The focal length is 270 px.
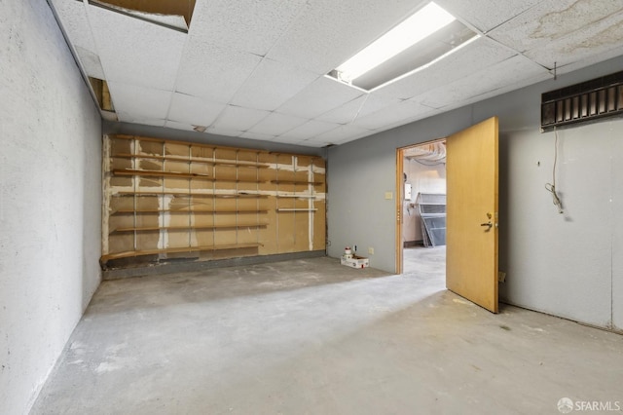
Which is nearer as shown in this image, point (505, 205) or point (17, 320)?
point (17, 320)

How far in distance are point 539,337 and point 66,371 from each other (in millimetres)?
3530

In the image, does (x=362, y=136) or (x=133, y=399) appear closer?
(x=133, y=399)

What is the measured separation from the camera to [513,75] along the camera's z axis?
263 cm

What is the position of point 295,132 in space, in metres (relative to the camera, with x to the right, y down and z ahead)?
(-0.27, -1.28, 4.63)

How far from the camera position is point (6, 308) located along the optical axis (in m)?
1.21

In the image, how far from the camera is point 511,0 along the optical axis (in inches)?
65.4

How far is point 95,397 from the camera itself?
5.08ft

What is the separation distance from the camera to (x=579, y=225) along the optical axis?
8.31 ft

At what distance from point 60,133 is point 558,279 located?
4470mm

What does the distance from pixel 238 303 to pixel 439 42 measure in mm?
3192

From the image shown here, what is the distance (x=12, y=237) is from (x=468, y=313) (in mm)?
3494

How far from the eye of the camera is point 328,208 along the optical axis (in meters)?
5.96

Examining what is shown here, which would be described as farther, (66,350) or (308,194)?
(308,194)

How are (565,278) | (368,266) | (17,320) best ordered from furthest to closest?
(368,266), (565,278), (17,320)

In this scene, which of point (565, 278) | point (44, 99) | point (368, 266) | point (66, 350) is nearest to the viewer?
point (44, 99)

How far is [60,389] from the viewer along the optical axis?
5.29 feet

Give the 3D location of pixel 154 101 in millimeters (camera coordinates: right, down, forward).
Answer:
(-1916, -1287, 3316)

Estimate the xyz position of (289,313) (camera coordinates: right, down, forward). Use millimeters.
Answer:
(-224, 1082, 2789)

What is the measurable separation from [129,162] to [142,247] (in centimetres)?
135

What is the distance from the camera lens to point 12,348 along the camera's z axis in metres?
1.26

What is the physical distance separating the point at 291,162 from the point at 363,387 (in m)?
4.51

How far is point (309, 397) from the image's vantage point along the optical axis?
1.54 meters
